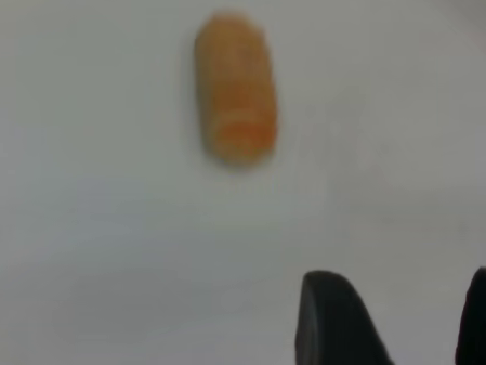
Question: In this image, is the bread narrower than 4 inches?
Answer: yep

